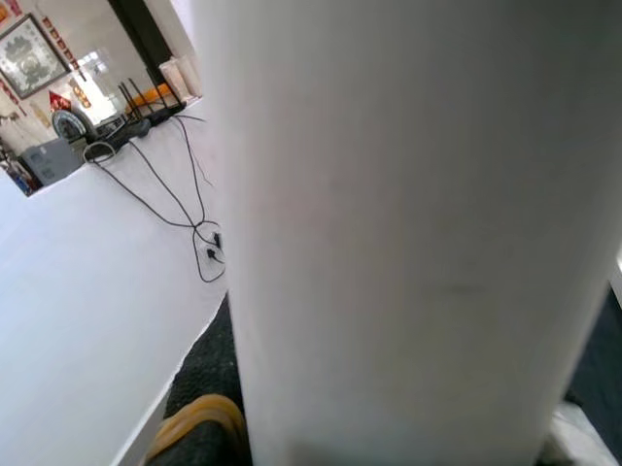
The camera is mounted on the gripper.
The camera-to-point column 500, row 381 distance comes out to 0.054 m.
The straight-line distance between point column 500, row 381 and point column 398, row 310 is 0.019 m.
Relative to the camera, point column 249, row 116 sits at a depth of 0.046 m.
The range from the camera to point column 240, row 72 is 0.044 m.
